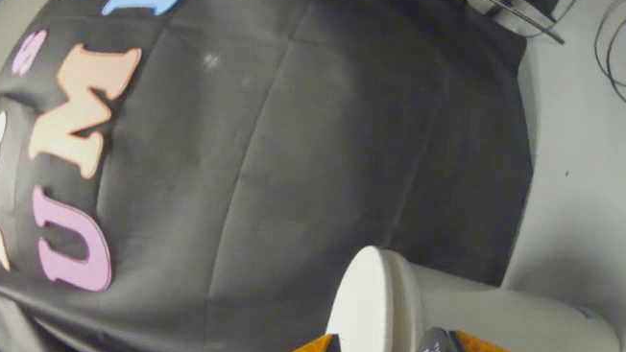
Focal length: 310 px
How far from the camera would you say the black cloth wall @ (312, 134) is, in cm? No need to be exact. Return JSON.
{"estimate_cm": 59}
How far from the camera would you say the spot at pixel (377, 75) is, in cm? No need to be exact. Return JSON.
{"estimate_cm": 59}
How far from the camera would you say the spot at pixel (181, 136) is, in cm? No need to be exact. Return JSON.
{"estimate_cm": 61}
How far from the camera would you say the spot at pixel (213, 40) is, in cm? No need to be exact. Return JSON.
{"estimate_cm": 60}
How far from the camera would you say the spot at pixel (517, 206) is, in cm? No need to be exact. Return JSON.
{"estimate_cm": 53}
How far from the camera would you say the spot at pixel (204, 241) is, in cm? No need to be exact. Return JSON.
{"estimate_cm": 60}
